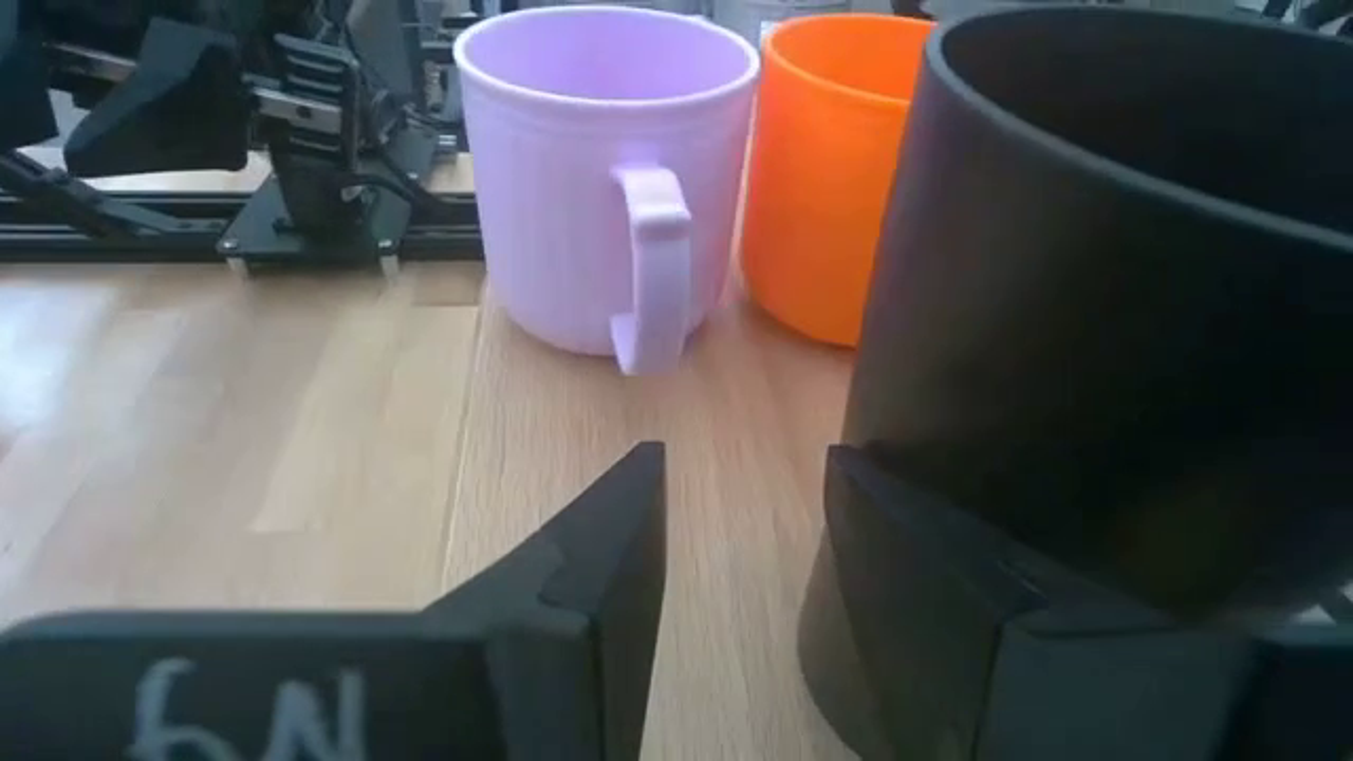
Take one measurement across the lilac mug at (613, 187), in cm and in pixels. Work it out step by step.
True span ≈ 7.4 cm
Endpoints: (475, 166), (734, 206)
Span in pixels = √((734 - 475)² + (206 - 166)²) = 262 px
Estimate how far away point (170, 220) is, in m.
0.495
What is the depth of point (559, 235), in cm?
18.7
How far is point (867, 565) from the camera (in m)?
0.086
